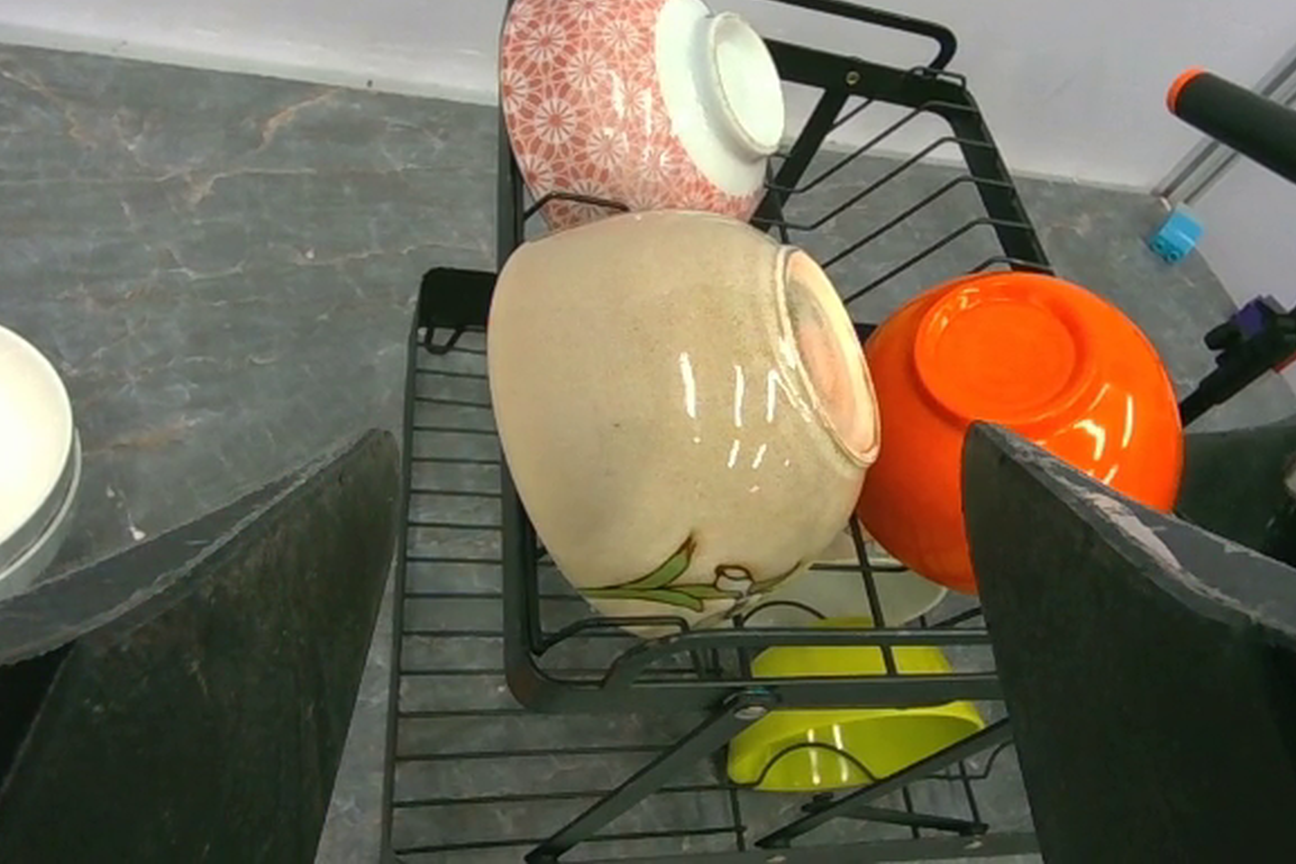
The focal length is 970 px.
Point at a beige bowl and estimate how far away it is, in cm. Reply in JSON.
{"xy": [677, 364], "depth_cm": 21.6}
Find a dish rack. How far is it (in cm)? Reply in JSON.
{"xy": [524, 746], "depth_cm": 43.5}
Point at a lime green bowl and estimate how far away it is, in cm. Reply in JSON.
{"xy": [796, 750], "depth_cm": 44.7}
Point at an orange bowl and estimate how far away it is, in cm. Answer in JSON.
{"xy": [1007, 348], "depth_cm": 29.0}
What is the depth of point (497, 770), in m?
0.425
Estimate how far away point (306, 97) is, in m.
0.630
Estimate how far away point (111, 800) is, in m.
0.074
